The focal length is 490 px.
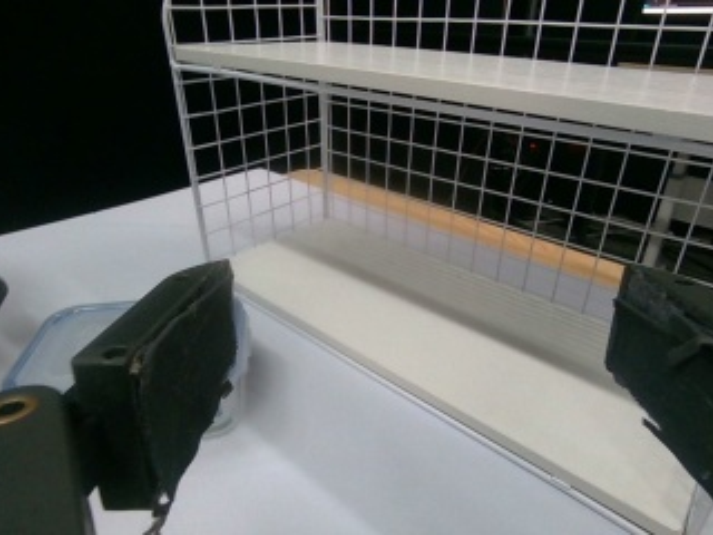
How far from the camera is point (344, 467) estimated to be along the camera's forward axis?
275mm

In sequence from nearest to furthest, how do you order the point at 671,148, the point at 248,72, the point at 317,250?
the point at 671,148
the point at 248,72
the point at 317,250

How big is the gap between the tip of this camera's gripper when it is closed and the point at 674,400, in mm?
55

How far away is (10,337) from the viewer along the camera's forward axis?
0.38 m

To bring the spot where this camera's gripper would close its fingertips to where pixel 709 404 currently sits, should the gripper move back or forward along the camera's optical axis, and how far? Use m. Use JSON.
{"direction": "back", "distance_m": 0.043}

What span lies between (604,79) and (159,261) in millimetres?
414

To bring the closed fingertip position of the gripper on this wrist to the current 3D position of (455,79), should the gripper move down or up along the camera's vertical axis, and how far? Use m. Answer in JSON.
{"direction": "up", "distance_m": 0.098}

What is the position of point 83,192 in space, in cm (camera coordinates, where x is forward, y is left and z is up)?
(67.5, 37.4, 10.3)

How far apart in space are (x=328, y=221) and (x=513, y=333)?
25.6 centimetres

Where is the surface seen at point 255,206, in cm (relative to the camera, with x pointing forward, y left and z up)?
(61.6, 12.7, 7.7)

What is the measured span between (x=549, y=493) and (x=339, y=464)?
116 mm

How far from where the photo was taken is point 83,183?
0.67 meters

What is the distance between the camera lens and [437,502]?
25.4 centimetres

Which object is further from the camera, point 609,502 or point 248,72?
point 248,72

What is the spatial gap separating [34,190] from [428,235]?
50.5 centimetres

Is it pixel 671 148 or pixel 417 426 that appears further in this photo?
pixel 417 426

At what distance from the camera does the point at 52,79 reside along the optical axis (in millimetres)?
611

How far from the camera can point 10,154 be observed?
0.60 meters

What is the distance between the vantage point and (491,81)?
0.23 m

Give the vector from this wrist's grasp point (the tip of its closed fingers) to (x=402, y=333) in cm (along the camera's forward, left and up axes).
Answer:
(24.9, -2.2, -4.3)

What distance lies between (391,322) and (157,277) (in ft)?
0.76

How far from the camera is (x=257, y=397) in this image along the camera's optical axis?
323 millimetres

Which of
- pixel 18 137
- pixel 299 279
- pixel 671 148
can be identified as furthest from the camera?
pixel 18 137

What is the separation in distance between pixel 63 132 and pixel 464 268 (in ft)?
1.78

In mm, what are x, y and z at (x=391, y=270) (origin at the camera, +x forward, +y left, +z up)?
(443, -32, -3)

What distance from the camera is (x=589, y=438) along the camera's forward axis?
27.3cm

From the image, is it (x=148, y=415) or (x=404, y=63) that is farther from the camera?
(x=404, y=63)
